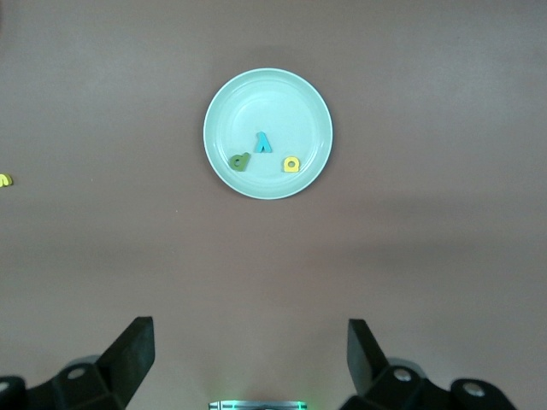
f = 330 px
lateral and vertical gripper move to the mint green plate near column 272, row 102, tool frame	right 1 centimeter / up 18 centimeters
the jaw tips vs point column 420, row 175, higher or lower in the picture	lower
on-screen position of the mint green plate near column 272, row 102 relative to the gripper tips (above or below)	above
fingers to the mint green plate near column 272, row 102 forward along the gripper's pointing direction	38 centimeters
